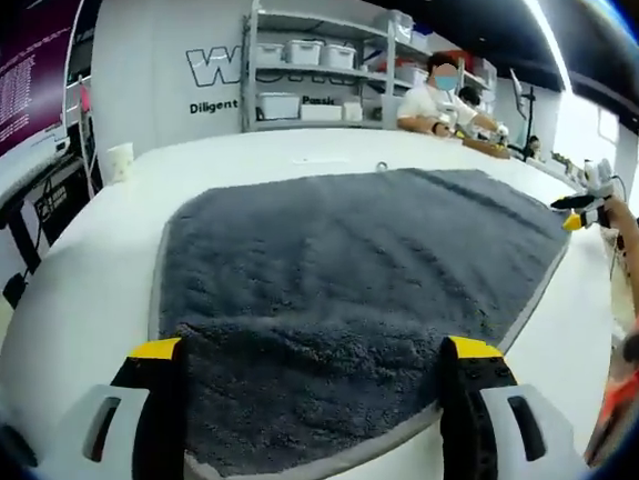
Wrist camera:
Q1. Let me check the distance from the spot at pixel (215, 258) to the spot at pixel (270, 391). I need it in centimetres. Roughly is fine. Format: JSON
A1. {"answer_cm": 11}

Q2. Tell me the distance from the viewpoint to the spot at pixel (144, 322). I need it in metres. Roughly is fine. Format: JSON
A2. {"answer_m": 0.12}

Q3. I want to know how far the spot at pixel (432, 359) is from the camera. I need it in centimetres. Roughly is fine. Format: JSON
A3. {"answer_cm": 10}

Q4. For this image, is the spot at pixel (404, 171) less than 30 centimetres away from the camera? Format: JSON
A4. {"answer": false}

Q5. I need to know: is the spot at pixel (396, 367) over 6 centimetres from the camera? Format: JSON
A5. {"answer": true}

